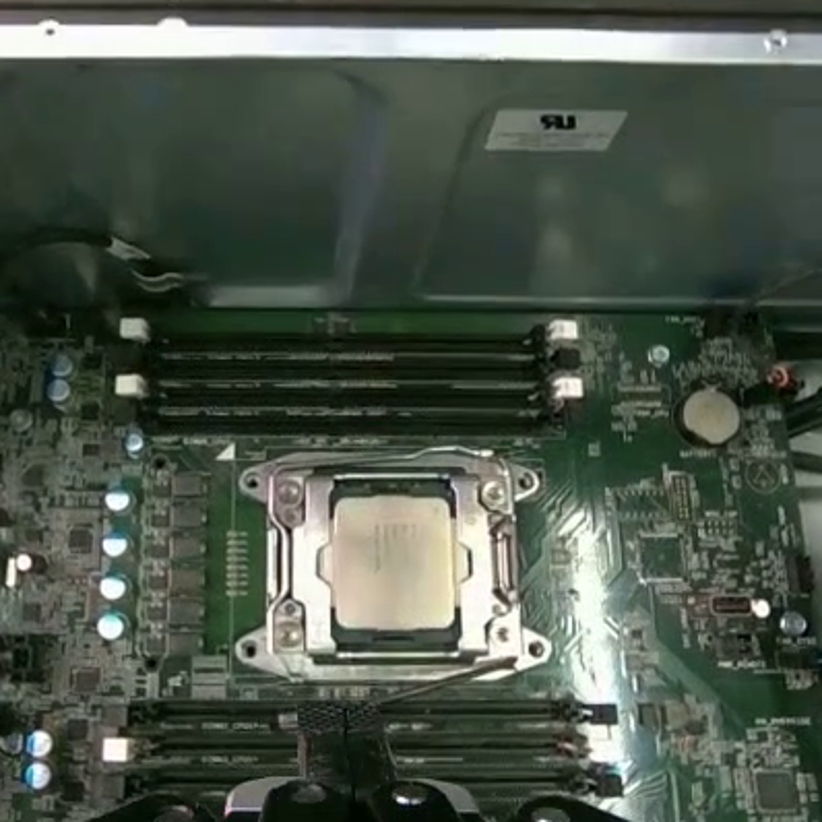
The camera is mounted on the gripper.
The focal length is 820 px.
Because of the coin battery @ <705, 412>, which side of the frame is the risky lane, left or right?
Right.
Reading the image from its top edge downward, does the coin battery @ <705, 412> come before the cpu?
Yes.
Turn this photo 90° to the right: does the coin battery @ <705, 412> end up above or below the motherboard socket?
Below.
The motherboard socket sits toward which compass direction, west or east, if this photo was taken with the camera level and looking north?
West.
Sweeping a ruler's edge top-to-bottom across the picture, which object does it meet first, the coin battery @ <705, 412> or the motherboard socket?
The coin battery.
